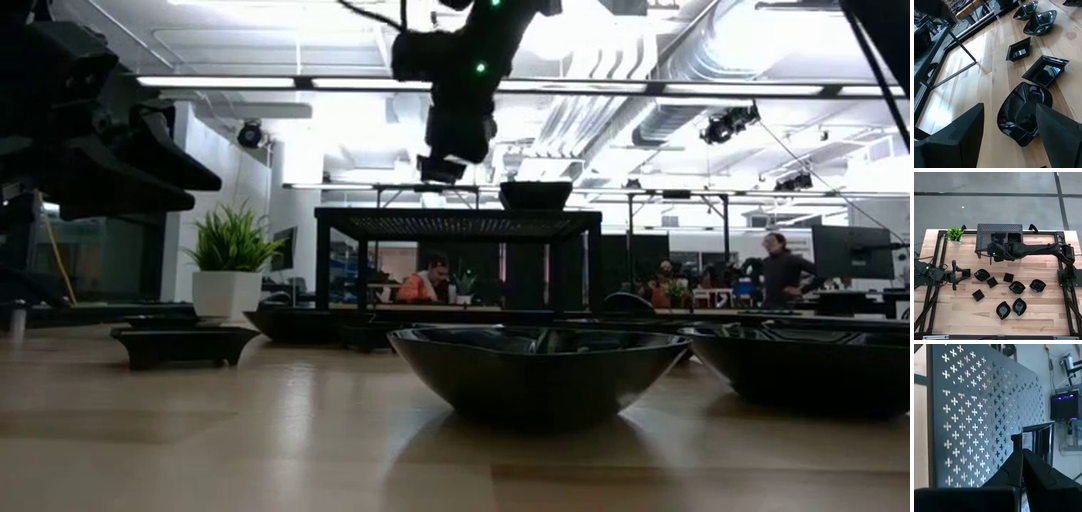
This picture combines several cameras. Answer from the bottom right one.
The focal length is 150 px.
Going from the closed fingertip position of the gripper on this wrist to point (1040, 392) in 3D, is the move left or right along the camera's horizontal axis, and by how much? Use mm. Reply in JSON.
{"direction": "right", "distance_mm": 62}

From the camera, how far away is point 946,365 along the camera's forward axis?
0.140 metres

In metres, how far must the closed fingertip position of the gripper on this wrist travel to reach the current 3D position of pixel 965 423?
0.069

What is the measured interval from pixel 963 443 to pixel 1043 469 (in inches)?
3.66

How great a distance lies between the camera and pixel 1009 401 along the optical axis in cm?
20.4

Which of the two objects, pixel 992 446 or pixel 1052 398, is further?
pixel 1052 398

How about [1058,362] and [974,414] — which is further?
[1058,362]

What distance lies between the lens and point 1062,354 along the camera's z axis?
323.9 centimetres

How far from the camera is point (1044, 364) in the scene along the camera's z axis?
253.3 centimetres

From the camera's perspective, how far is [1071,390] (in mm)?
2550

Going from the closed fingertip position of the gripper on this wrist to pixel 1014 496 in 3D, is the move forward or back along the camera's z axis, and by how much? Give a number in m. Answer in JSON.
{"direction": "back", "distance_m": 0.074}

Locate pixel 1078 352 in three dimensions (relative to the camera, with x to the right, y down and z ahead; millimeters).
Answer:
(2111, -2002, 3825)

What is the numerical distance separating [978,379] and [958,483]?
108 millimetres

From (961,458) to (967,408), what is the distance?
0.049 meters

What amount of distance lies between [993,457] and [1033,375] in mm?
168

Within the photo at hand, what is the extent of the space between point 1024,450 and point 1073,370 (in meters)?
3.695

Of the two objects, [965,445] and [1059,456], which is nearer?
[965,445]

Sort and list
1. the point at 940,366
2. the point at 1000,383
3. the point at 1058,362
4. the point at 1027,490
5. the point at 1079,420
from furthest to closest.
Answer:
the point at 1058,362 > the point at 1079,420 > the point at 1000,383 > the point at 940,366 > the point at 1027,490

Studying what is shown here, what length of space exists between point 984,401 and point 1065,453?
2980 millimetres

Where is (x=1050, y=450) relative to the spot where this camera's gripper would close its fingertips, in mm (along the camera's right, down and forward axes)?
(31, 2, 32)

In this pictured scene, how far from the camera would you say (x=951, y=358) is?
14.4 centimetres

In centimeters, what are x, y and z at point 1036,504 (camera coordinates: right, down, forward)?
(1.8, 3.6, 6.9)

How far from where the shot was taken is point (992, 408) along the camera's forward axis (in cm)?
18.0

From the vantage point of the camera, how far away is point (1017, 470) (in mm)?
71

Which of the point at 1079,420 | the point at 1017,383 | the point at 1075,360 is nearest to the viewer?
the point at 1017,383

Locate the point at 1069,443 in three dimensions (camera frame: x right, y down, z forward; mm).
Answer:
(1384, 303, 2822)

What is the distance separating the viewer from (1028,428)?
0.131 metres
